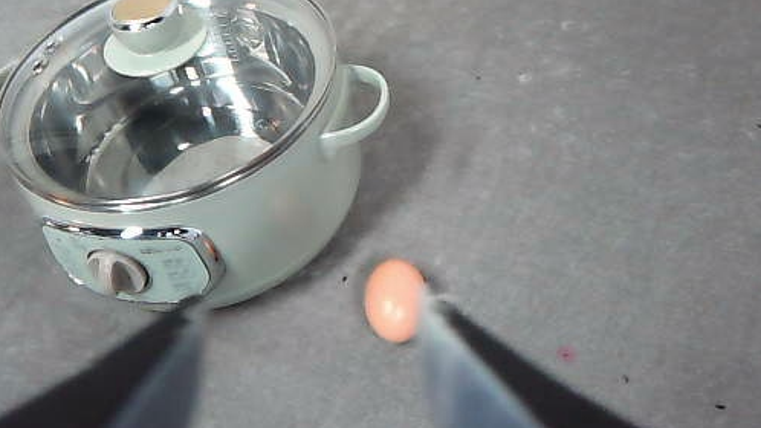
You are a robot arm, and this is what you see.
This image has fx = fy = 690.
(1) To place a caption next to the knob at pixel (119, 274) outside the gap between the knob and the gripper, should it sit to the right or left of the knob?
Solution: left
(2) Trimming the image from the top edge downward, which of the lid or the egg at pixel (395, 286) stays visible longer?
Solution: the egg
(3) After a 180-degree roll of the camera about its lens axis, is the knob pictured to the right or left of the egg at pixel (395, 286)?
Solution: right
(4) Which side of the photo is the lid not on, left or right?
Solution: right
(5) From the camera's view, does putting your hand on the left side of the egg at pixel (395, 286) and pushing move the egg at pixel (395, 286) toward the lid?
Solution: no
